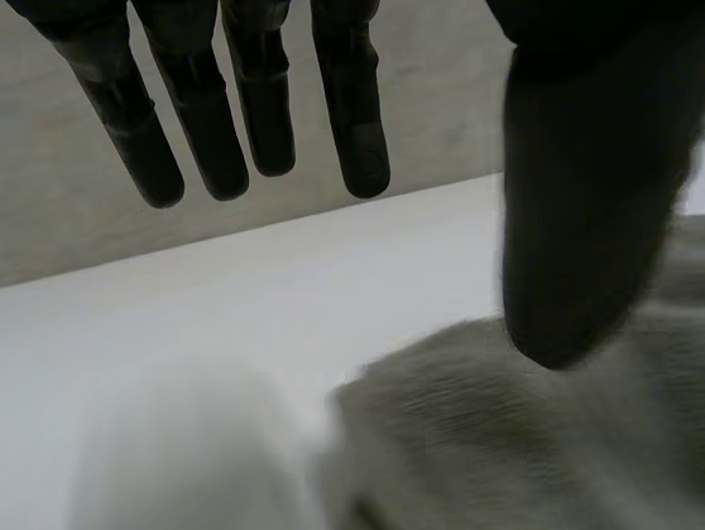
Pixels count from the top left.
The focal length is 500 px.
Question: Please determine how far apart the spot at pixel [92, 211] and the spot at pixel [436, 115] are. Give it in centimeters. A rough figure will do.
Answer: 47 centimeters

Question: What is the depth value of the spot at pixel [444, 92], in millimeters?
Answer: The spot at pixel [444, 92] sits about 712 millimeters away.

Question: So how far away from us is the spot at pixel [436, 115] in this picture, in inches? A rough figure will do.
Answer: I'd say 28 inches.

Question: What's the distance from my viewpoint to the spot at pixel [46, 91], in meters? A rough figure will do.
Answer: It's 0.52 meters away.

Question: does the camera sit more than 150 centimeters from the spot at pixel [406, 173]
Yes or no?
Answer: no

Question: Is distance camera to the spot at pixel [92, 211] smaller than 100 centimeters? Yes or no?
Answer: yes

